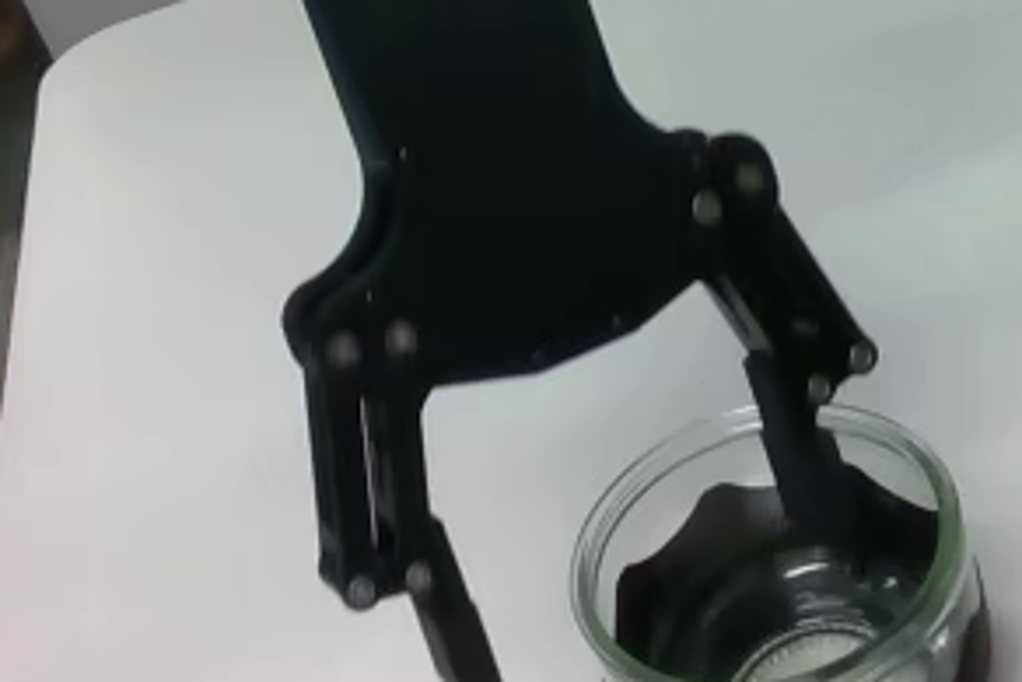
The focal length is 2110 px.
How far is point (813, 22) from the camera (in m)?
0.617
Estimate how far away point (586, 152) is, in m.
0.345
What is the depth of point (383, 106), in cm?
33.3
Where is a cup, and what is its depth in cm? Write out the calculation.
Pixel: (792, 617)
Edge pixels: (575, 609), (989, 661)
Apparent span = sqrt((989 - 575)^2 + (661 - 609)^2) = 417 px
Physical span ≈ 7.7 cm
Depth = focal length * physical span / apparent span = 2110 * 7.7 / 417 = 39.0 cm
